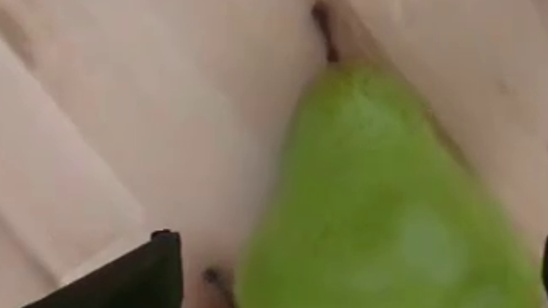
1. To reach the green pear at (385, 258), how far do I go left or right, up or down, forward or back, in millimeters? Format: JSON Count right and down and forward as positive.
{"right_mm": 4, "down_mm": 4, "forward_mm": 6}
